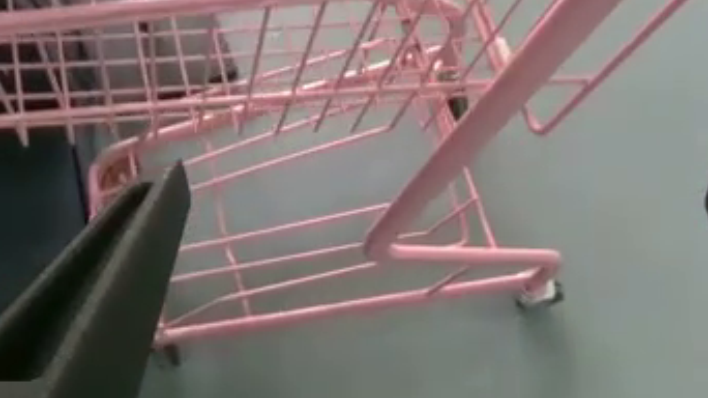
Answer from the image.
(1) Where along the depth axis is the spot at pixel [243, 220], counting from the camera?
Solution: About 104.1cm from the camera.
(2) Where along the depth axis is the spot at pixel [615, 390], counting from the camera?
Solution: About 101.1cm from the camera.
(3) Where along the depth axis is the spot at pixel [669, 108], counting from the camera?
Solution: About 122.6cm from the camera.
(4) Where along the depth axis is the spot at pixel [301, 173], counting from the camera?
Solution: About 107.9cm from the camera.
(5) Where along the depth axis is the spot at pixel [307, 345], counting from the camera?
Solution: About 100.2cm from the camera.
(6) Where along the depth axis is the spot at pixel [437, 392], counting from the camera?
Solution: About 99.0cm from the camera.
